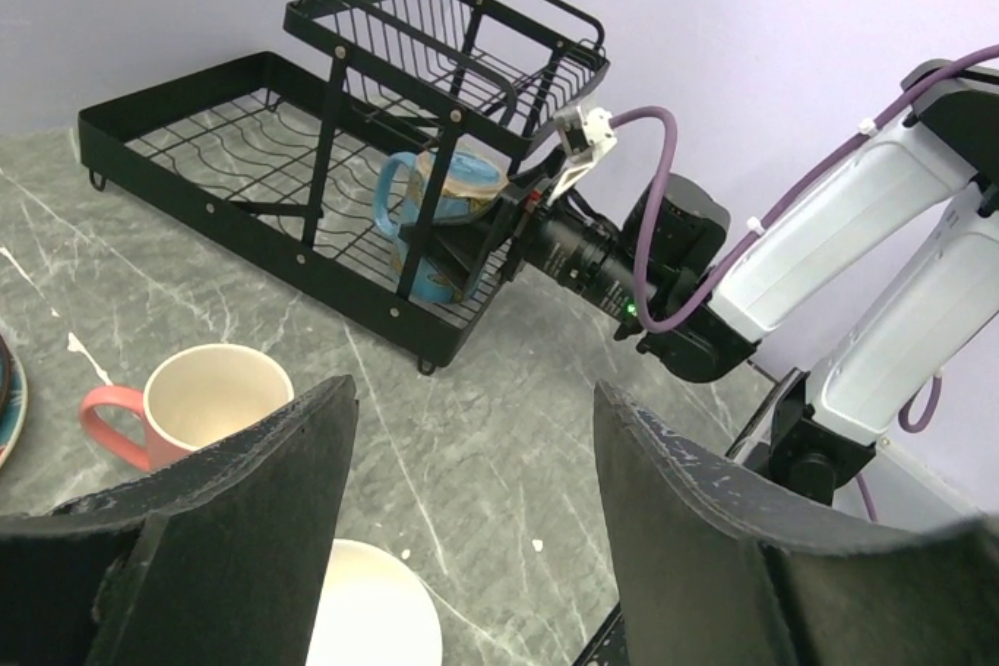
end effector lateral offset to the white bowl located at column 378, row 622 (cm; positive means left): 6.5
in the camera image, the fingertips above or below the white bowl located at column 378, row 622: above
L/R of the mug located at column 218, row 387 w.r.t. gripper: left
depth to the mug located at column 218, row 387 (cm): 40.6
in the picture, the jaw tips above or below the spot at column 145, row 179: below
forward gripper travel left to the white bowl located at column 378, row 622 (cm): 1.3
